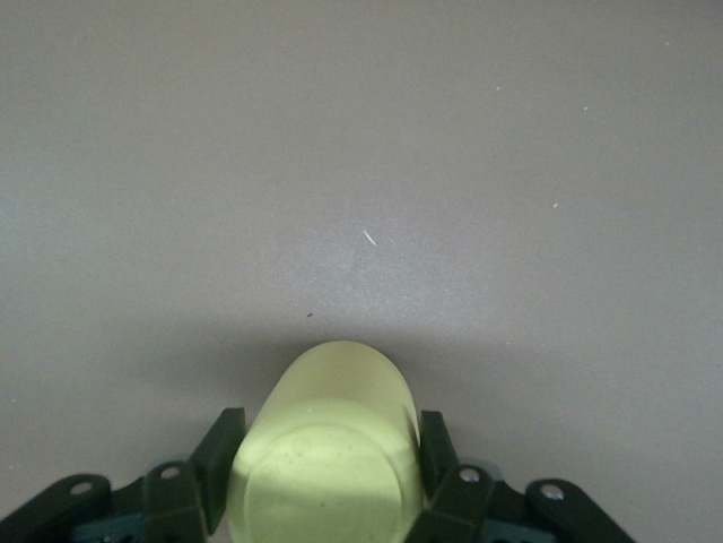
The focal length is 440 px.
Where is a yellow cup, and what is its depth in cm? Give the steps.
Position in the image: (324, 472)
Opposite edges: (243, 442), (417, 442)
Span in pixels = 417 - 243 = 174 px
True span ≈ 5.3 cm
Distance from the camera = focal length * true span / span in pixels = 440 * 5.3 / 174 = 13.4 cm
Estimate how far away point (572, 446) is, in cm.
20.1
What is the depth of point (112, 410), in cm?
20.5
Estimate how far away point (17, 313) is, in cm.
21.0
